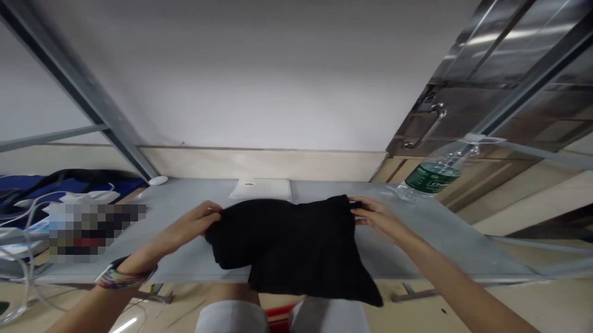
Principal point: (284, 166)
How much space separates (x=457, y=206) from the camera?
101.9cm

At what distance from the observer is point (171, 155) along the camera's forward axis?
0.549 meters

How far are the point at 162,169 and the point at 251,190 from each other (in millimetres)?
382

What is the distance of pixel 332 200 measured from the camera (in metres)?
0.396

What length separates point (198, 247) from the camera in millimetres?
333

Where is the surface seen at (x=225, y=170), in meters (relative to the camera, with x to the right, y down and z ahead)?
(-0.242, 0.020, 0.595)

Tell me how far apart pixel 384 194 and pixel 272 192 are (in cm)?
44.4

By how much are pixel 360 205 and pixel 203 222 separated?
0.363 m

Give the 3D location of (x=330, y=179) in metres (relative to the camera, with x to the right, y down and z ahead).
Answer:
(0.204, 0.071, 0.643)

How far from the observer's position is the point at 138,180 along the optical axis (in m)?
0.596

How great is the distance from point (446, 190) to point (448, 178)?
2.358ft

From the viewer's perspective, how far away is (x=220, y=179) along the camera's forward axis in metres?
0.618

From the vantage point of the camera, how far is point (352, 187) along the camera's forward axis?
0.613 meters

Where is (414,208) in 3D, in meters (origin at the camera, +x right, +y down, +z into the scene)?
(0.498, 0.211, 0.560)

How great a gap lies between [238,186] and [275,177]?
0.157 meters

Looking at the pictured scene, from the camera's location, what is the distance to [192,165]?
577 millimetres

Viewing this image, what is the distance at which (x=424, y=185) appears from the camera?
0.478m
